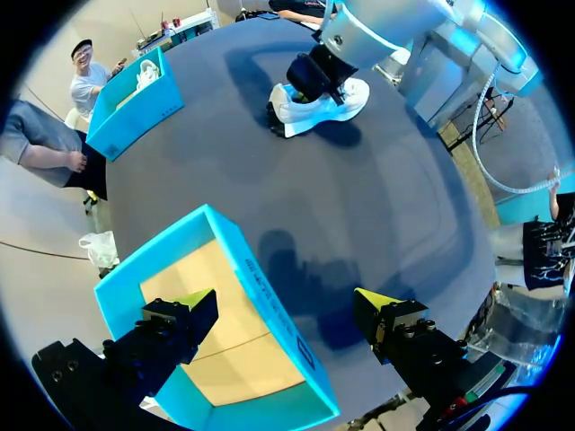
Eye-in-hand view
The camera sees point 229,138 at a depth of 40.4 centimeters.
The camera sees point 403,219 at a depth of 36.8 centimeters.
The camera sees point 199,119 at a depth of 42.0 centimeters.
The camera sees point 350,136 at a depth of 40.7 centimeters.
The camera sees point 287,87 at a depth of 33.3 centimeters.
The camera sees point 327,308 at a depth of 33.1 centimeters.
